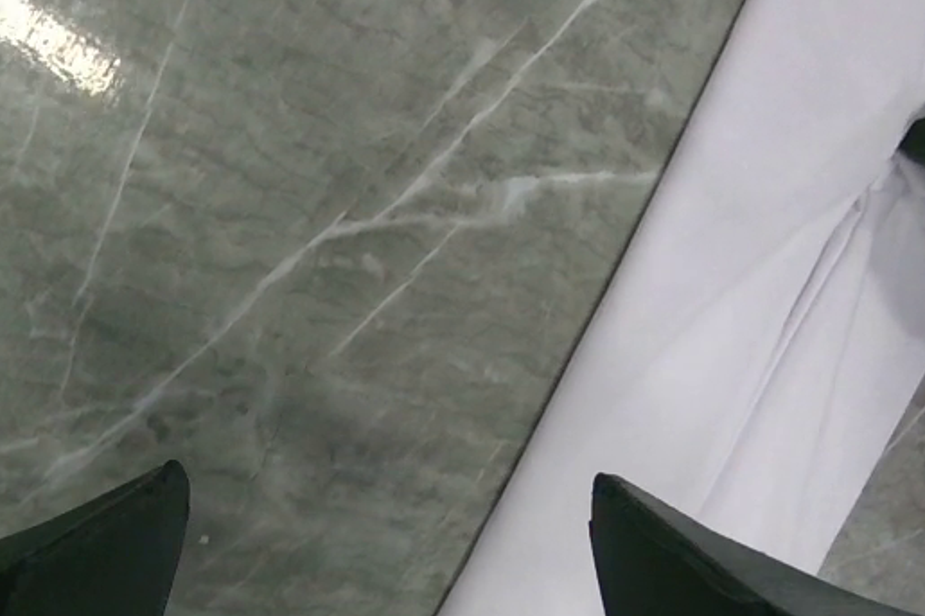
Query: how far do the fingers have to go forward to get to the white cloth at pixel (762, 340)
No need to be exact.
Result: approx. 0.14 meters
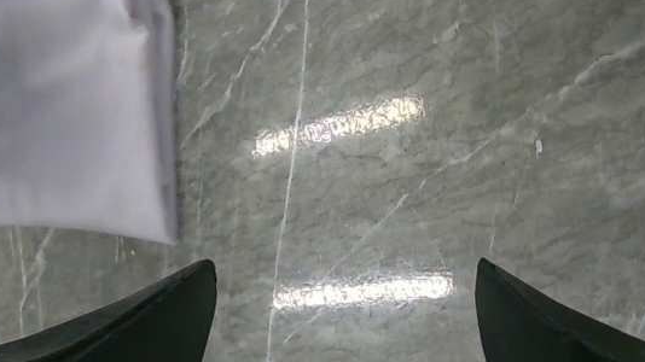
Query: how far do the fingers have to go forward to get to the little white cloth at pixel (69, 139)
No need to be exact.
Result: approx. 0.19 meters
